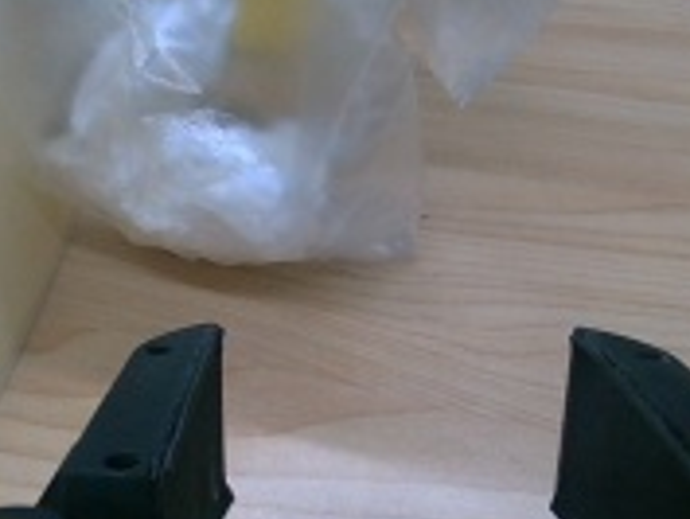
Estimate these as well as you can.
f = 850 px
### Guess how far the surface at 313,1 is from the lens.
0.189 m

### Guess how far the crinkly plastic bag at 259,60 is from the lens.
0.210 m

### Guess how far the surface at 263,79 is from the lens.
0.212 m

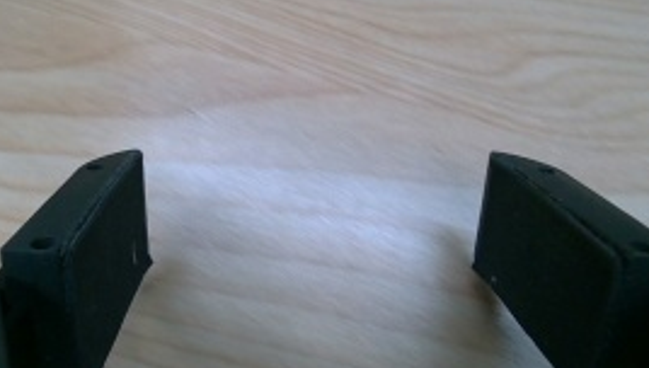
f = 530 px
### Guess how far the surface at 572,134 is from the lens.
0.129 m

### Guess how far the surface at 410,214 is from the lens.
0.117 m

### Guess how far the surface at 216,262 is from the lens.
0.109 m

